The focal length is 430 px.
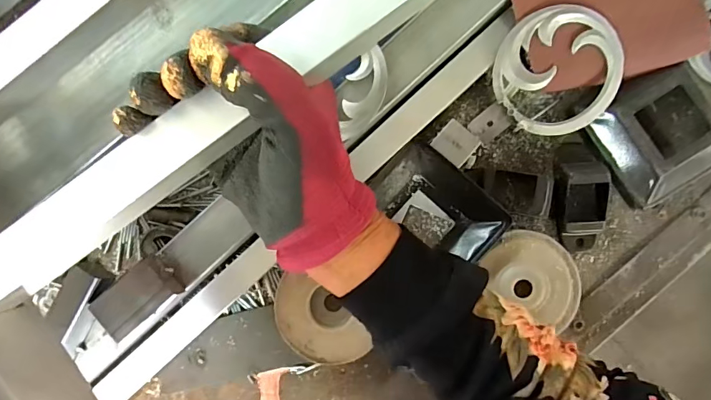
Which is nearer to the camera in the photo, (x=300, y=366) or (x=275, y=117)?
(x=275, y=117)

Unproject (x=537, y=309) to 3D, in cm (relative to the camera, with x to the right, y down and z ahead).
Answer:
(15.3, 9.2, 36.3)

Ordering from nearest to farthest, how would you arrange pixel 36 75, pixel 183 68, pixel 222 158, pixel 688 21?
pixel 183 68, pixel 222 158, pixel 36 75, pixel 688 21

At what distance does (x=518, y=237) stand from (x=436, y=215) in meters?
0.071

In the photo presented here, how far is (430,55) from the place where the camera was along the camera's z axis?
34.4cm

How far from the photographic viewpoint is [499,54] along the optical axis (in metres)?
0.354

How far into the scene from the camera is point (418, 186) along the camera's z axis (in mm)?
389

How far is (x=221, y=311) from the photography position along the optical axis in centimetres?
39.9

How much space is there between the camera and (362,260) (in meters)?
0.233

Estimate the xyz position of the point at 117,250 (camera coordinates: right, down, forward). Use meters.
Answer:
(-0.226, 0.048, 0.410)

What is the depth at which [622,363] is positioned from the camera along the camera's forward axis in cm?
111.2

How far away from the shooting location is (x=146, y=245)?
40.2 centimetres

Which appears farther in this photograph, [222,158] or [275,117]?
[222,158]

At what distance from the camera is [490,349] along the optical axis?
241 millimetres

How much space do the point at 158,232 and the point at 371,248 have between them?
0.853 ft

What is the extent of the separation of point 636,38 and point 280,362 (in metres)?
0.410

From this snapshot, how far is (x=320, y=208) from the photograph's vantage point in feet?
0.686

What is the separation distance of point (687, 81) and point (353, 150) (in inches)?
10.90

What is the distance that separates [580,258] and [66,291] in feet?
1.402

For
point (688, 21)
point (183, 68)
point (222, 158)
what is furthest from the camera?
point (688, 21)

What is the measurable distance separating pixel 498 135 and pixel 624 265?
156 mm

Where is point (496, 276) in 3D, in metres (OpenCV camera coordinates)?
(0.120, 0.066, 0.368)

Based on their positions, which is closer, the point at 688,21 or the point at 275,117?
the point at 275,117
